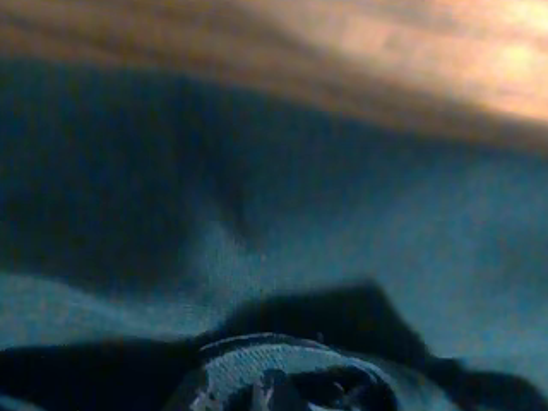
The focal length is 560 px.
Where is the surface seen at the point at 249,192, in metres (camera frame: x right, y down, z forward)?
(-0.007, -0.003, 0.147)

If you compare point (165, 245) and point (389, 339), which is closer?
point (165, 245)

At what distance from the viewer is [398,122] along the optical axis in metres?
0.15

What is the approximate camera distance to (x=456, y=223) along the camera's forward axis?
0.16 m

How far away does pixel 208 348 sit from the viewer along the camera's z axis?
0.15 meters

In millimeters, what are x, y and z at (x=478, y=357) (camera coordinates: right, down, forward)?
(65, 48, 181)

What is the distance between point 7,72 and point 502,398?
0.18 m

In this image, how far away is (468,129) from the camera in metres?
0.16

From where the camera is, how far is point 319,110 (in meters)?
0.15

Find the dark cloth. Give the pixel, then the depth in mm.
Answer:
[29,237], 137 mm

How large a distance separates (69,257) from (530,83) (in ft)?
0.44

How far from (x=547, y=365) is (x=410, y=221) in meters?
0.07

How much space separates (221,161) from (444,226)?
0.223ft

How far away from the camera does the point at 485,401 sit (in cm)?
18.6

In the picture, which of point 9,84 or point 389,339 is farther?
point 389,339

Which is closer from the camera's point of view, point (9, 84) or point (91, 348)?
point (9, 84)

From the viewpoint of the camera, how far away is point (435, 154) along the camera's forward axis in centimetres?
15.7

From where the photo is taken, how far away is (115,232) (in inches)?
5.57
